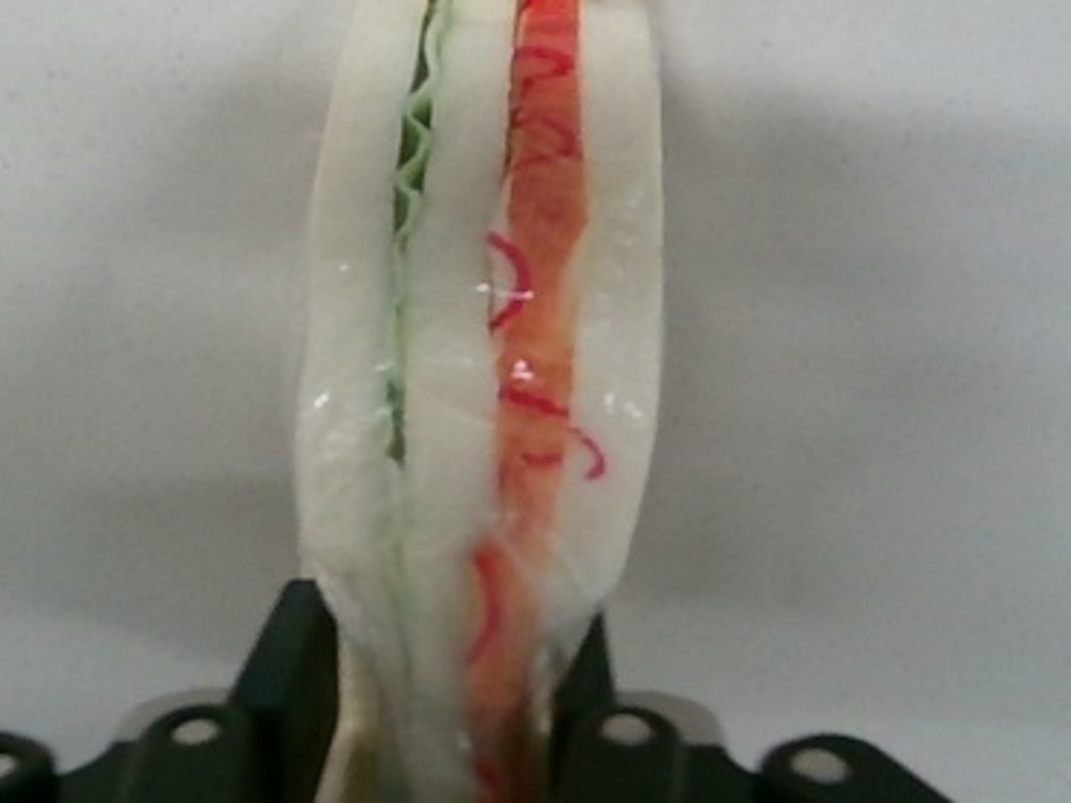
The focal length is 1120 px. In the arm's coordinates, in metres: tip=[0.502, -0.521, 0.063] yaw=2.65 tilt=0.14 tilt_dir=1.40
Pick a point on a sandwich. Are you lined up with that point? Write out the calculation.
Sandwich: pixel (480, 440)
Spot straight below the gripper: (447, 639)
Offset right in the image ≈ 0.005 m
Offset up in the image ≈ 0.039 m
Image right, in the arm's axes = (cos(yaw), sin(yaw)) = (cos(2.65), sin(2.65)) = (-0.882, 0.472)
Image up, in the arm's axes = (-sin(yaw), cos(yaw)) = (-0.472, -0.882)
Move = offset right × image right + offset up × image up = 0.005 × (-0.882, 0.472) + 0.039 × (-0.472, -0.882) = (-0.023, -0.032) m
Goal = tip + move = (0.502, -0.521) + (-0.023, -0.032) = (0.479, -0.553) m
Length of the move = √((-0.023)² + (-0.032)²) = 0.039 m
Lined up (within 0.02 m)? 0.039 ≥ 0.02, so no
